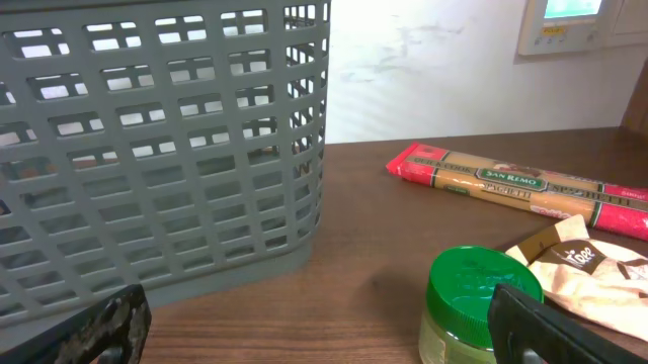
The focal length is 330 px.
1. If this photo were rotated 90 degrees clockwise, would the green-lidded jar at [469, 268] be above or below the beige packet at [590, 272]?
Above
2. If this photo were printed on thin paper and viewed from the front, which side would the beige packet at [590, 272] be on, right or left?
Right
